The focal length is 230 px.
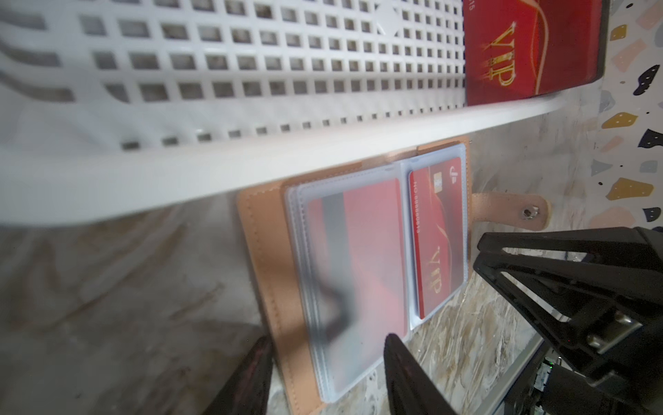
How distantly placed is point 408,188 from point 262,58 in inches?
3.35

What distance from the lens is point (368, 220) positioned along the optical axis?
0.11 meters

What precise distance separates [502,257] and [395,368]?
12.7 centimetres

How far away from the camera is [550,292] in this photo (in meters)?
0.16

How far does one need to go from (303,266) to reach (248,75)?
6.8 cm

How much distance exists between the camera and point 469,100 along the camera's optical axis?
153 millimetres

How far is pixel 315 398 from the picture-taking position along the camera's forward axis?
109mm

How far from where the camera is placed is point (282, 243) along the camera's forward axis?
0.296ft

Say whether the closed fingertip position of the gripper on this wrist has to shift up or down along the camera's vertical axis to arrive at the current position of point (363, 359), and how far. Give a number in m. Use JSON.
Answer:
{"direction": "down", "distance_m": 0.018}

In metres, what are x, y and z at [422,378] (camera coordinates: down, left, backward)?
(0.045, -0.028, -0.069)

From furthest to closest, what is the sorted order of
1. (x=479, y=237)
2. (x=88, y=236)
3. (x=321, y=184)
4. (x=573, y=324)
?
(x=479, y=237) > (x=573, y=324) > (x=321, y=184) > (x=88, y=236)

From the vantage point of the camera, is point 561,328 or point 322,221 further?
point 561,328

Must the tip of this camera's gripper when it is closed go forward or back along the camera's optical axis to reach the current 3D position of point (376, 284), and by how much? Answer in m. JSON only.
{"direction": "forward", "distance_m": 0.021}

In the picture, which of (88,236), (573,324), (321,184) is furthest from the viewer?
(573,324)

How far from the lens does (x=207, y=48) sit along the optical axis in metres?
0.07

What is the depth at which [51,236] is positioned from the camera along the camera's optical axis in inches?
2.32

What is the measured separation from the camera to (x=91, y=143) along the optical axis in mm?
61

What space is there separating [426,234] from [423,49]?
9.5 centimetres

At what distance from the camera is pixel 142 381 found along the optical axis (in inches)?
2.88

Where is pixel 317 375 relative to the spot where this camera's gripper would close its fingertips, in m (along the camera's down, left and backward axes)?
(0.018, 0.005, -0.011)

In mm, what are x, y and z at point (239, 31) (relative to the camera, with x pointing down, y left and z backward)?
(-57, 29, -77)

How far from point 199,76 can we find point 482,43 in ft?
0.52

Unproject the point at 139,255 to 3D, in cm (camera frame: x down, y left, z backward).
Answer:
(1.1, 5.6, -6.9)

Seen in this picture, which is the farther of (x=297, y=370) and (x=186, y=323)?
(x=297, y=370)

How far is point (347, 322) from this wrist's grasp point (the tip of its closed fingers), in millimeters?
17

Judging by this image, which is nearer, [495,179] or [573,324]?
[573,324]

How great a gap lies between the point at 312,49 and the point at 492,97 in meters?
0.12
